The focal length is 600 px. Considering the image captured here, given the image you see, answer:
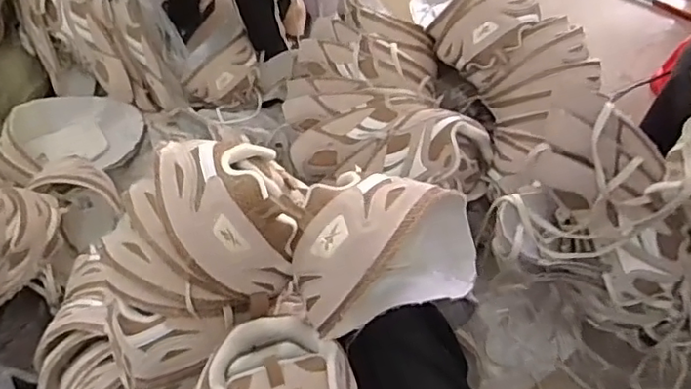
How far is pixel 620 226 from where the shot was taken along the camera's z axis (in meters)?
0.66

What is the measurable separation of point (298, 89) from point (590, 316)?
0.55 m

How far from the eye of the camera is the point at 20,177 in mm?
975

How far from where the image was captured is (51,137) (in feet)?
3.51

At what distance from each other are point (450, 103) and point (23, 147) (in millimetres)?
735

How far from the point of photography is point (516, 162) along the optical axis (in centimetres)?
81.0

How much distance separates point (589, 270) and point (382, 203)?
12.41 inches

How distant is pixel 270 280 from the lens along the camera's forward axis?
518 mm

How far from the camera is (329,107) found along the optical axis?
899 mm

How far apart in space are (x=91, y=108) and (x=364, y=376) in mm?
818

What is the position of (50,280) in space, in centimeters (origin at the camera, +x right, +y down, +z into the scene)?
(-44.2, 12.9, 89.9)

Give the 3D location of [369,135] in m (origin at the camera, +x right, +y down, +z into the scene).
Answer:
(0.034, -0.084, 0.858)

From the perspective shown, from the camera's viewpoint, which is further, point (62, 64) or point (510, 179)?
point (62, 64)

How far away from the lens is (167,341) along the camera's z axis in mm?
543

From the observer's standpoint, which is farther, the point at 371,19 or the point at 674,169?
the point at 371,19

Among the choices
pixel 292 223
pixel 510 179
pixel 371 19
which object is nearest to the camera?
pixel 292 223

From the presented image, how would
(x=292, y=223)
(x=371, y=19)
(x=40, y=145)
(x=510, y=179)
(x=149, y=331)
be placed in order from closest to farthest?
(x=292, y=223) < (x=149, y=331) < (x=510, y=179) < (x=371, y=19) < (x=40, y=145)

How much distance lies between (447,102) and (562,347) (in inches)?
17.42

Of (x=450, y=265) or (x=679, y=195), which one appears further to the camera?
(x=450, y=265)

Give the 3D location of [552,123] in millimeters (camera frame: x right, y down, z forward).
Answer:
(227, -77, 657)

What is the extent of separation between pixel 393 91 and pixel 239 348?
476 mm

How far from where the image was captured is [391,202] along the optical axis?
501 mm

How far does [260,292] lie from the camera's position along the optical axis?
522mm
